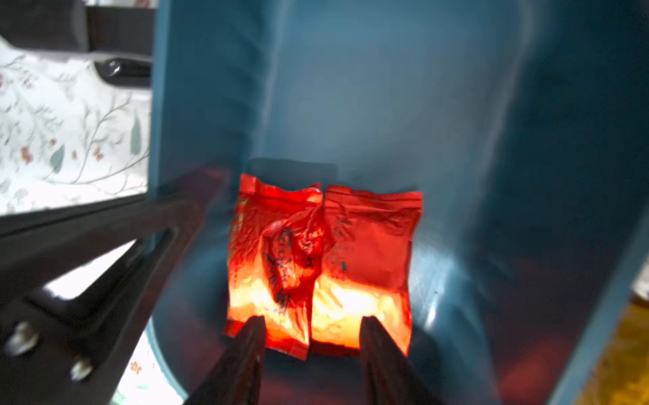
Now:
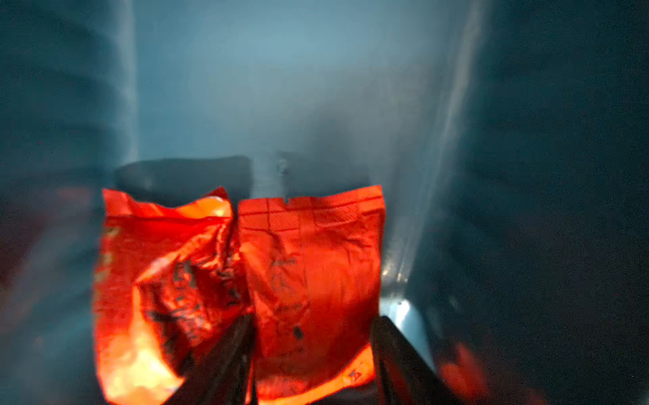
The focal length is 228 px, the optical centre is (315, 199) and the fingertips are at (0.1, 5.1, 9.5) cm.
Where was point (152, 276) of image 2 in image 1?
[270, 232]
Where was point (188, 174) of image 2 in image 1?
[293, 170]
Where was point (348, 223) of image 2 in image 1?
[392, 211]
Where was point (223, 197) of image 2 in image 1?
[318, 189]
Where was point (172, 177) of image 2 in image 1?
[283, 170]
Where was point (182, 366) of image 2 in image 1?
[277, 296]
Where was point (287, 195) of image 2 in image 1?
[355, 187]
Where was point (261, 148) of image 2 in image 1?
[341, 159]
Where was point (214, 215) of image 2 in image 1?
[311, 200]
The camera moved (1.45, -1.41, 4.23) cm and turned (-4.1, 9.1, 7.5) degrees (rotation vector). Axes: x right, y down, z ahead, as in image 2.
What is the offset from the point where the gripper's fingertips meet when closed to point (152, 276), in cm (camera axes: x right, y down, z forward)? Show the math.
Same point in image 1: (270, 232)
Lens distortion: small
Corrected for the turn = (270, 232) rotated by (4.1, -9.1, -7.5) degrees = (235, 225)
Shift in x = 235 - 152 = 83 px
Pixels from centre = 235 - 315 = -80 px
Depth = (focal length × move right - pixels from centre × move ahead) / shift = (228 × 1.45 - (-80) × 4.23) / 83 = (330.6 - (-338.4)) / 83 = 669 / 83 = 8.1 cm
Right of the camera = (x - centre x) × depth / focal length = (152 - 315) × 8.1 / 228 = -5.8 cm
Down from the camera = (y - centre y) × depth / focal length = (276 - 199) × 8.1 / 228 = 2.7 cm
From the fingertips = (right, down, depth) - fingertips = (-5.8, 2.7, 8.1) - (0.1, 5.1, 9.5) = (-5.9, -2.4, -1.4) cm
Would closing now pinch that exact spot? no
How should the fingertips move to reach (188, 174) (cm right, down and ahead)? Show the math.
Same point in image 1: (293, 170)
Lens distortion: small
Corrected for the turn = (293, 170) rotated by (4.1, -9.1, -7.5) degrees = (250, 158)
Shift in x = 250 - 188 = 62 px
Pixels from centre = 250 - 315 = -65 px
Depth = (focal length × move right - pixels from centre × move ahead) / shift = (228 × 1.45 - (-65) × 4.23) / 62 = (330.6 - (-274.95)) / 62 = 605.55 / 62 = 9.8 cm
Right of the camera = (x - centre x) × depth / focal length = (188 - 315) × 9.8 / 228 = -5.5 cm
Down from the camera = (y - centre y) × depth / focal length = (174 - 199) × 9.8 / 228 = -1.1 cm
From the fingertips = (right, down, depth) - fingertips = (-5.5, -1.1, 9.8) - (0.1, 5.1, 9.5) = (-5.6, -6.2, 0.3) cm
Would closing now pinch that exact spot? no
